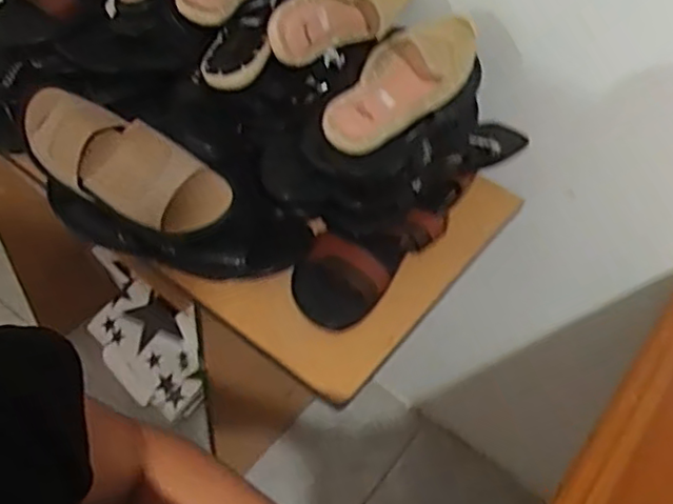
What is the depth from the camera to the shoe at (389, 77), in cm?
74.6
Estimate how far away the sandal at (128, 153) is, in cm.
81.3
